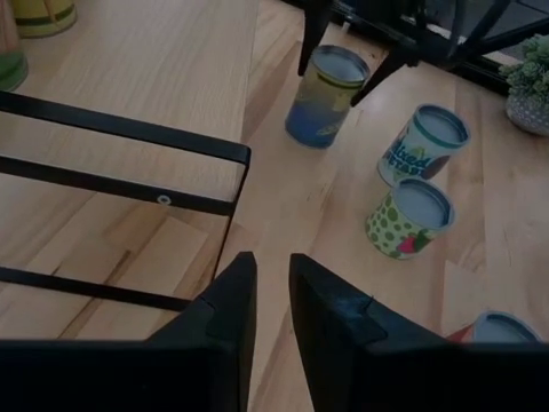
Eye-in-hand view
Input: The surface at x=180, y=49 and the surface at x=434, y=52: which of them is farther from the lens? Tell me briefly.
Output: I think the surface at x=434, y=52.
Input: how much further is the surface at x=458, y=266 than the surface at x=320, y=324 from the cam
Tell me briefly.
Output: The surface at x=458, y=266 is farther by 0.333 meters.
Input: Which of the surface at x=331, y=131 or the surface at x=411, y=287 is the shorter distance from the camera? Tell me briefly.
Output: Looks like the surface at x=411, y=287.
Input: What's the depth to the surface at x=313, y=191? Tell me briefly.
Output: Approximately 0.421 meters.
